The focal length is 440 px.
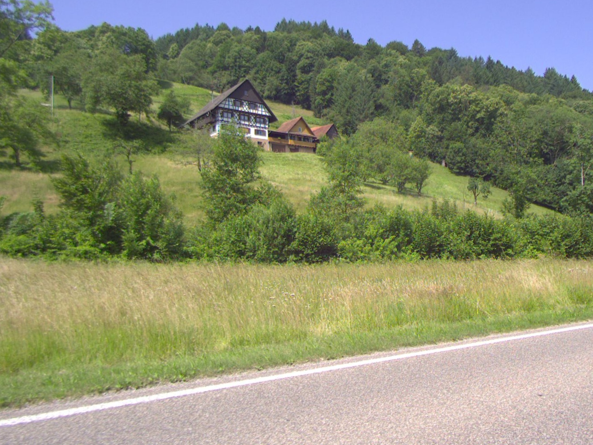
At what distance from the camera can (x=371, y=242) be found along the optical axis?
2891cm

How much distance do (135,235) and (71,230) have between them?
3.35 m

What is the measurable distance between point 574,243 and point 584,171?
93.0 ft

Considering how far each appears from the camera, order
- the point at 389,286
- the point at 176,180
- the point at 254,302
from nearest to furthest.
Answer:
the point at 254,302
the point at 389,286
the point at 176,180

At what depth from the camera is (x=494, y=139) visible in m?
49.0

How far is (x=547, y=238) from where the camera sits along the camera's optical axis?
3043 centimetres

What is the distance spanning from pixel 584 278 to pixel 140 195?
24847 millimetres

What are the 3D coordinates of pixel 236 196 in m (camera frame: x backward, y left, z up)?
(-40.23, 5.30, 2.25)

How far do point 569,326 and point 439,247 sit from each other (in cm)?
2417

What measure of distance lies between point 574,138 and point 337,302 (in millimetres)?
58782

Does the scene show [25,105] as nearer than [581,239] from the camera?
No

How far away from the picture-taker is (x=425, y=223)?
97.0 feet

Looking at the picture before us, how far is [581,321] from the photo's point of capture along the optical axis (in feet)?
22.8

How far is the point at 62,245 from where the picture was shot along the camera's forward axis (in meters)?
26.1

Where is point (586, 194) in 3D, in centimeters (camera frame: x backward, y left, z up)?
(-5124, -3636, 334)

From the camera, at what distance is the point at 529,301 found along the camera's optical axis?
840 centimetres

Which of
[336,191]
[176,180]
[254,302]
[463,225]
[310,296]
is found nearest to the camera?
[254,302]

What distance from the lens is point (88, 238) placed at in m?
26.6

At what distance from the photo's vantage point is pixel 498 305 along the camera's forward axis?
315 inches

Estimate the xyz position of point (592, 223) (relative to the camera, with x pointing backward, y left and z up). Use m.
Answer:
(-30.45, -22.05, -0.10)

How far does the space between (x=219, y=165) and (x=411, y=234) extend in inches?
755

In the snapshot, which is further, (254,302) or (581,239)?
(581,239)
